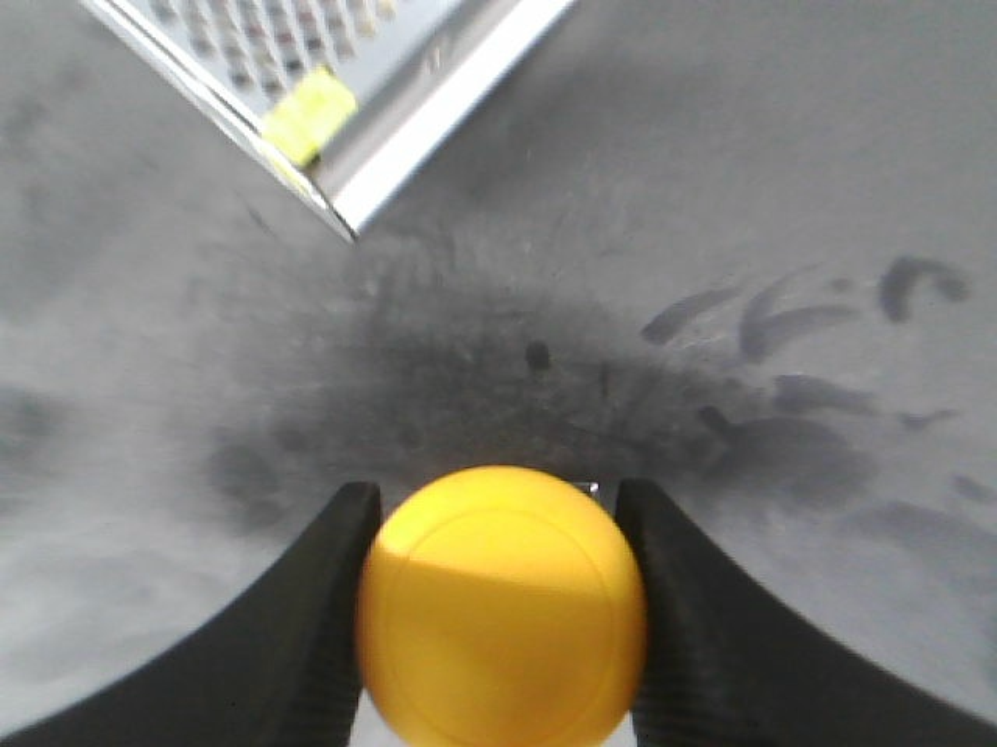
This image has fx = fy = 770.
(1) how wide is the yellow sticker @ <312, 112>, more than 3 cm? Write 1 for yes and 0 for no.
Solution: 0
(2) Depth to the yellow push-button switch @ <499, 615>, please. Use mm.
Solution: 96 mm
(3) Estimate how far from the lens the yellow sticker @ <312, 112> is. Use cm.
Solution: 15.2 cm
